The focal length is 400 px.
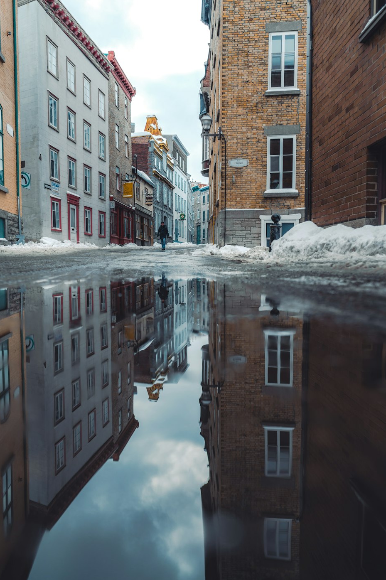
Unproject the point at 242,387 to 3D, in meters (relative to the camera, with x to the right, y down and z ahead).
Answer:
(0.14, 0.27, 1.11)

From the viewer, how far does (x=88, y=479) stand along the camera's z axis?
2.39 ft

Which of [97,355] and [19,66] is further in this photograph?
[19,66]

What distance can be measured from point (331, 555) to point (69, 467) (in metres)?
0.47

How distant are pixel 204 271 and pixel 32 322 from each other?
12.6ft

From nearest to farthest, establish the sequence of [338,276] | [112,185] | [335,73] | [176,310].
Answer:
[176,310] → [338,276] → [335,73] → [112,185]

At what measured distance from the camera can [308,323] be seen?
1916mm

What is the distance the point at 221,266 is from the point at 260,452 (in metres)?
6.01

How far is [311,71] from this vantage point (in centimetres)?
838

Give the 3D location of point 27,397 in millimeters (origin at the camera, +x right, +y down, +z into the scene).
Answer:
(-420, 272, 1023)

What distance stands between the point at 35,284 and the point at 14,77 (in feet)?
46.6

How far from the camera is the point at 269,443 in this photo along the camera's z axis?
83 cm

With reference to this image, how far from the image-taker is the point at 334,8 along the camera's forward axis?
7152 mm

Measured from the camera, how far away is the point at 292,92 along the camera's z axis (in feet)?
43.0

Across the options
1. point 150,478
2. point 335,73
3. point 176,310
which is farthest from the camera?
point 335,73

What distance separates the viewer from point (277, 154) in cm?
1350

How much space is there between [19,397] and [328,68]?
8.35m

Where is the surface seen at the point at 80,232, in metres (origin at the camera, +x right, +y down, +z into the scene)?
(-6.62, -3.37, 23.69)

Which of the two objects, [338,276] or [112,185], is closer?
[338,276]

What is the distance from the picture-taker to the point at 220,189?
14.8 m

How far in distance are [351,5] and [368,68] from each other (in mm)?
1380

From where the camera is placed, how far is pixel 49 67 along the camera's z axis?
20330mm

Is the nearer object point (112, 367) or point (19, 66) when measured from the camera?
point (112, 367)
